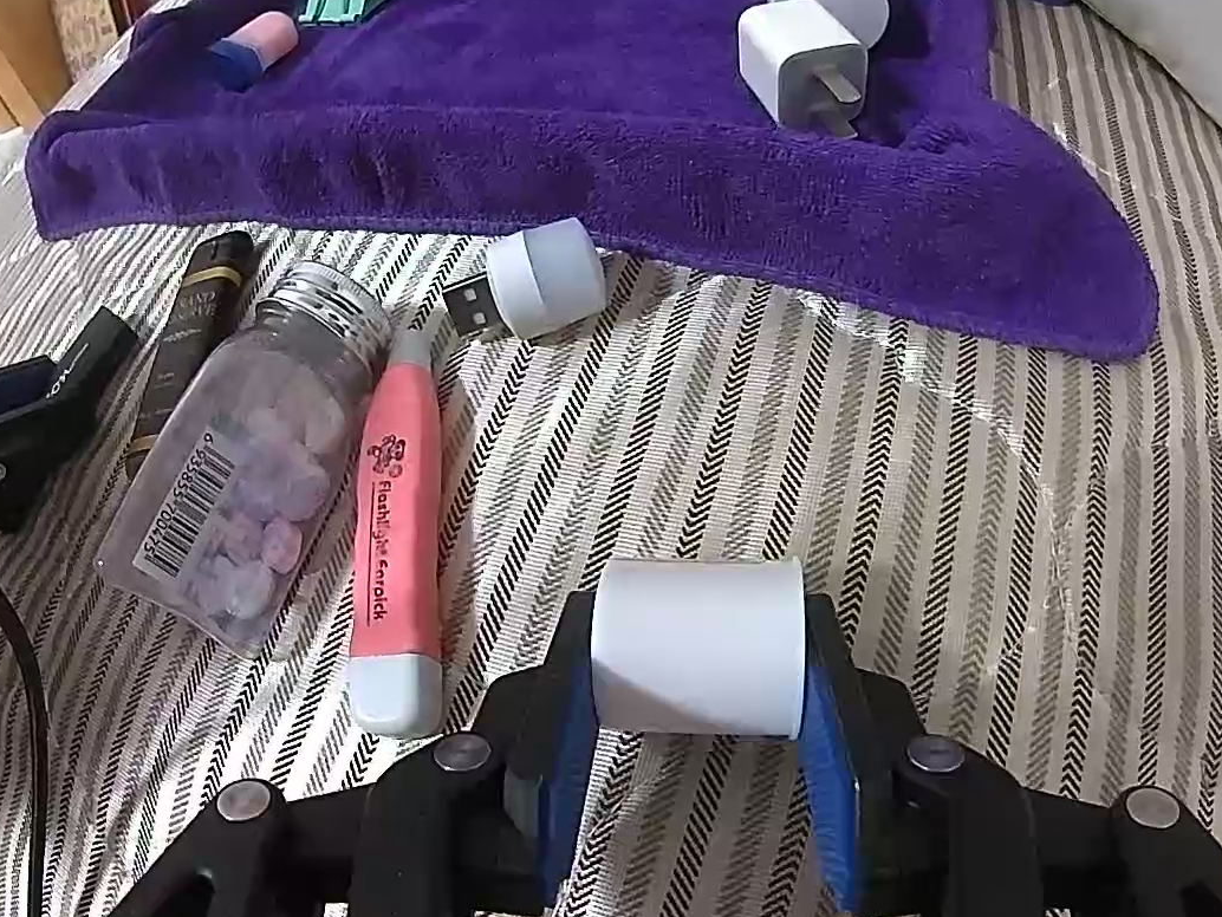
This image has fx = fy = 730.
> Moving the white charger plug at (805, 66) so it sits at the white roll at (694, 642): farther from the camera, or closer to the camera?
closer
> Pick the white charger plug at (805, 66) as your reference: is the pink tube at (391, 674) to the left or to the right in the frame?
left
> To place the white charger plug at (805, 66) at the white roll at (694, 642), would a person move it down or up in the picture?
down
